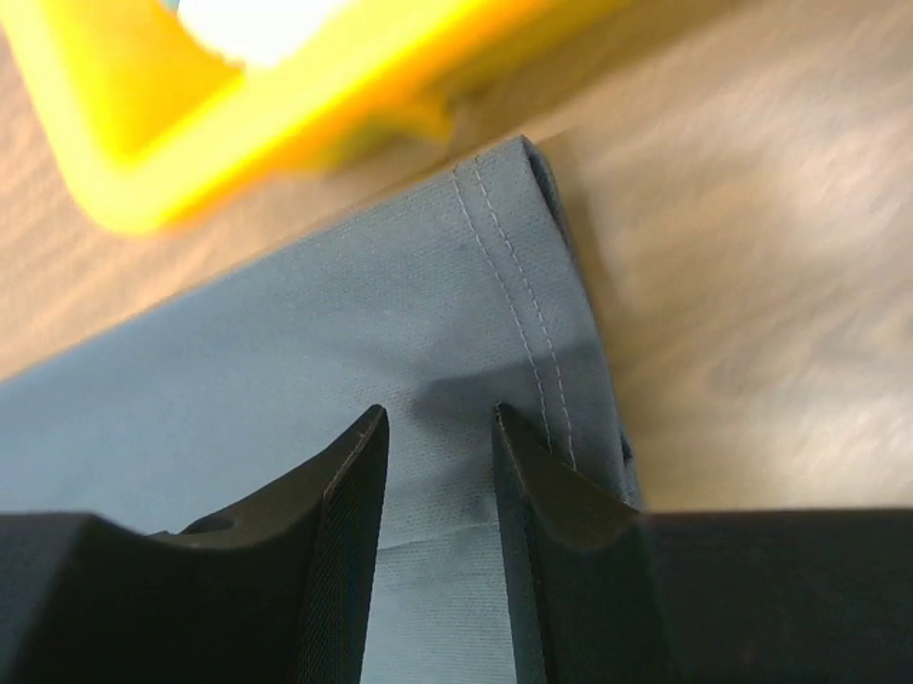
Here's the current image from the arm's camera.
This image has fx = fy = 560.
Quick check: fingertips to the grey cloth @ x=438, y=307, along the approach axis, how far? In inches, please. about 0.9 inches
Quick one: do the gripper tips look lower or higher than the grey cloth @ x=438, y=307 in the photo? lower
